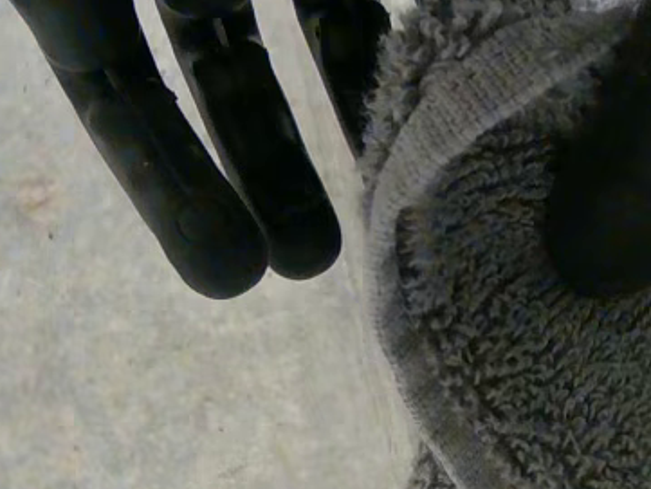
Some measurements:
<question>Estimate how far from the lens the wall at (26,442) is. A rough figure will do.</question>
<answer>Around 0.59 m</answer>
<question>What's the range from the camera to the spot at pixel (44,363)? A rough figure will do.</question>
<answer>Around 0.60 m</answer>
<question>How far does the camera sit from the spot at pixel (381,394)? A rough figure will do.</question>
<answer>Around 0.66 m</answer>
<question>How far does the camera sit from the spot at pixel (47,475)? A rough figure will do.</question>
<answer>Around 0.59 m</answer>
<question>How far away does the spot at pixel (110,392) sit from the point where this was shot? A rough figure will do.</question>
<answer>Around 0.60 m</answer>
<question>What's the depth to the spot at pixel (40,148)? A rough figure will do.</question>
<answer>Around 0.61 m</answer>
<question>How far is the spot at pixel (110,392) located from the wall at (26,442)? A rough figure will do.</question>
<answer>Around 0.07 m</answer>
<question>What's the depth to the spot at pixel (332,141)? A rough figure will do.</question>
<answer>Around 0.67 m</answer>
